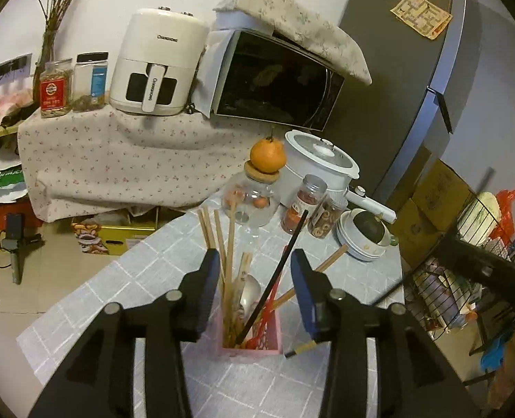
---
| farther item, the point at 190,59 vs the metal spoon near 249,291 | the point at 190,59 |
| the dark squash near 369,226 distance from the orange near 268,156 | 31.4 centimetres |
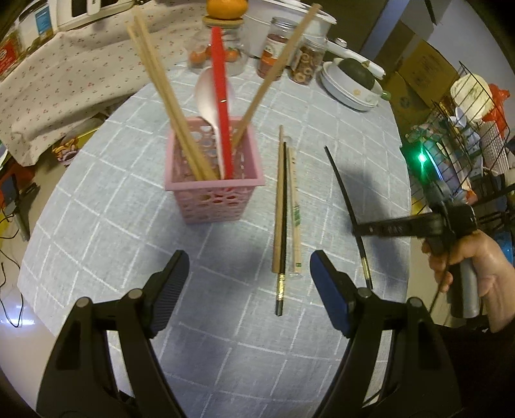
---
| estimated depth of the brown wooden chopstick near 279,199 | 25.6 centimetres |
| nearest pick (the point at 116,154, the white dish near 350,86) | the point at 116,154 |
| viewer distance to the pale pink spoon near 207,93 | 14.8 centimetres |
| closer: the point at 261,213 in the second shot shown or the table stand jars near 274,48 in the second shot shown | the point at 261,213 in the second shot shown |
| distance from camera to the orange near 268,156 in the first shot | 42.3 centimetres |
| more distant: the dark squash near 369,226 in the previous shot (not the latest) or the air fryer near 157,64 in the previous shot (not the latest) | the dark squash |
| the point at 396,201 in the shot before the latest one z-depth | 88.9 centimetres |
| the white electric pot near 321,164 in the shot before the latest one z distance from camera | 47.5 centimetres |
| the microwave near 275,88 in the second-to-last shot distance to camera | 53.4 centimetres |
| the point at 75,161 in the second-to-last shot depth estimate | 39.5 centimetres |
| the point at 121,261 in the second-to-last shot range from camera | 31.1 centimetres |
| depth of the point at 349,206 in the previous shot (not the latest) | 63.8 centimetres |
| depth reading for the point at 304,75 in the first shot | 53.9 centimetres |
